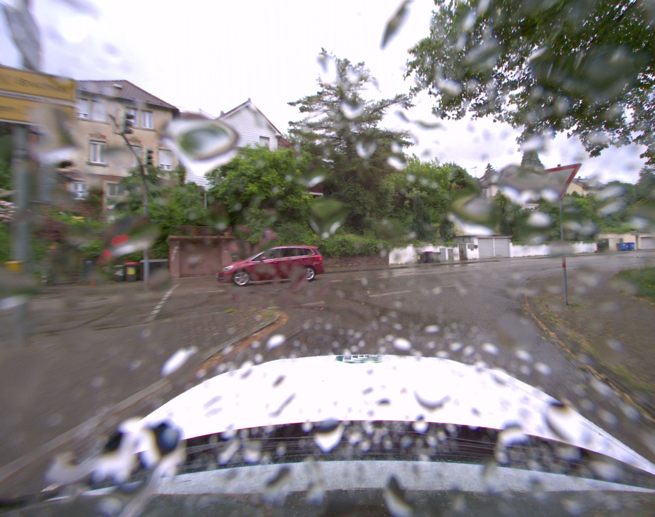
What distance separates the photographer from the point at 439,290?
8.75m

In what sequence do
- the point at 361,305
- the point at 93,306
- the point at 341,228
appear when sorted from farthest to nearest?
1. the point at 341,228
2. the point at 93,306
3. the point at 361,305

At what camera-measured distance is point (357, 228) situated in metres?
28.5

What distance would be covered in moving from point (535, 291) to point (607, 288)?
176cm

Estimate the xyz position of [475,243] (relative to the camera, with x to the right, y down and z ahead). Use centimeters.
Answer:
(1553, -154, 2848)

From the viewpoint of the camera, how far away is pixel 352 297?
8.42 metres

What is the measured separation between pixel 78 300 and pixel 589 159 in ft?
47.1

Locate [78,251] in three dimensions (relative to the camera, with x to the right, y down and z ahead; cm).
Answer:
(-1506, -46, 1908)

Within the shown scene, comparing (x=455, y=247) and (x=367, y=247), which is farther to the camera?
(x=455, y=247)

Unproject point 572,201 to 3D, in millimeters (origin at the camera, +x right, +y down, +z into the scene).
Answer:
(36438, -8321, 38879)

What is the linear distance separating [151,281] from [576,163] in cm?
1961

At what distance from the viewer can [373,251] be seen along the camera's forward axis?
75.5ft

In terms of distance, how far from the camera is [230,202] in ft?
73.0

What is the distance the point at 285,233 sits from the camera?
20345 millimetres

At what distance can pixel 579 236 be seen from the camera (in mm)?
35003

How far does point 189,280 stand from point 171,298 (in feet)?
28.8

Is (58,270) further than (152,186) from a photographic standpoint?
No

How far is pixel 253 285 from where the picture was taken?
11.9 metres

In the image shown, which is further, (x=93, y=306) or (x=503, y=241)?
(x=503, y=241)

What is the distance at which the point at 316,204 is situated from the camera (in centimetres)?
2523

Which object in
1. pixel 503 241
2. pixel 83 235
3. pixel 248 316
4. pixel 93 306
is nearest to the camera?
pixel 248 316

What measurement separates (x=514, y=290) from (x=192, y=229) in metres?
19.1

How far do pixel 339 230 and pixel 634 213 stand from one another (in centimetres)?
7768
